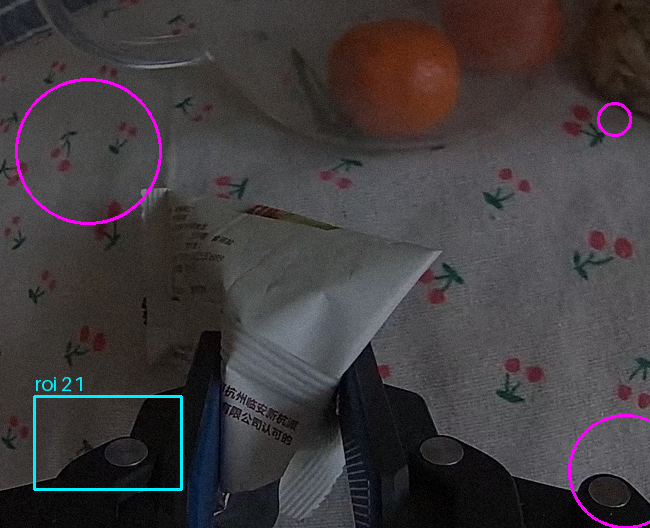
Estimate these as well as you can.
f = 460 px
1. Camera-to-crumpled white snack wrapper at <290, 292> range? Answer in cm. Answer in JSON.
{"result_cm": 10.7}
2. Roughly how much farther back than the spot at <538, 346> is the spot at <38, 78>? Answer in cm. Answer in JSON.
{"result_cm": 7.6}
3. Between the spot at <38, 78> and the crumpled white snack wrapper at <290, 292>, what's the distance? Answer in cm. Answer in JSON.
{"result_cm": 17.8}
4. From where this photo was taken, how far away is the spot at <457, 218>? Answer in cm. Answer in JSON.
{"result_cm": 14.9}
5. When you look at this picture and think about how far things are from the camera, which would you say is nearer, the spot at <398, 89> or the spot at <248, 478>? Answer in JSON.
{"result": "spot at <248, 478>"}
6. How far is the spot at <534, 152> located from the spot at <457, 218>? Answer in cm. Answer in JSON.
{"result_cm": 3.2}
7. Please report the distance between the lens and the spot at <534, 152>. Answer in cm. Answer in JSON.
{"result_cm": 15.2}
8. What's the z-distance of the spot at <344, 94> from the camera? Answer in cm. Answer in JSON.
{"result_cm": 14.2}
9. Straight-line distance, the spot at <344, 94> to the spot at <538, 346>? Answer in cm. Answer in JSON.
{"result_cm": 8.4}
